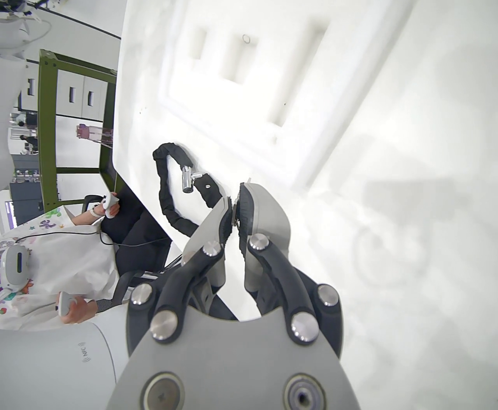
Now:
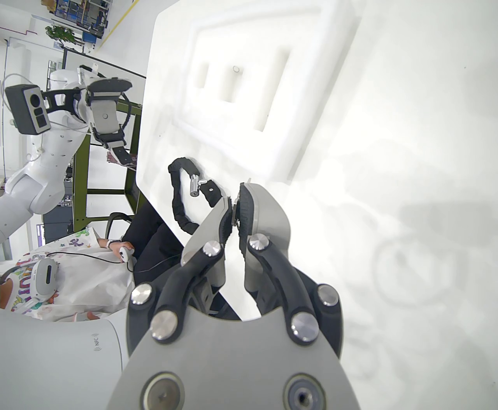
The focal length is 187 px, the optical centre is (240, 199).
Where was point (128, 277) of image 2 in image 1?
[110, 265]
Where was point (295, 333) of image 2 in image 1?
on the gripper
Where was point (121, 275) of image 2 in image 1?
[103, 263]
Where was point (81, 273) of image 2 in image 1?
[57, 262]
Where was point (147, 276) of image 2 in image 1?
[131, 264]
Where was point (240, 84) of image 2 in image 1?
[251, 59]
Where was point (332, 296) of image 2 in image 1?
on the gripper
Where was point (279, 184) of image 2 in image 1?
[292, 188]
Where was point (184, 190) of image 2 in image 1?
[173, 181]
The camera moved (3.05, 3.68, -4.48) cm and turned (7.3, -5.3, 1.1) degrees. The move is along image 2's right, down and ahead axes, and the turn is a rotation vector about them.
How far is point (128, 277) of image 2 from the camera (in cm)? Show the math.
In image 1: (110, 265)
Lens distortion: small
With the camera's turn undone = (110, 265) rotated by (-7.3, 5.3, -1.1) degrees = (130, 291)
Parallax in y = 291 - 277 = 14 px
Pixels from centre = 291 - 199 = 92 px
Depth = (focal length * move down - pixels from centre * move ahead) / parallax = (187 * 3.68 - 92 * (-4.48)) / 14 = (688.16 - (-412.16)) / 14 = 1100.32 / 14 = 78.6 cm
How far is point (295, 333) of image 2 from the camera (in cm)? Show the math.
In image 1: it moves with the camera, so can't triangulate
Estimated depth ≈ 5.4 cm
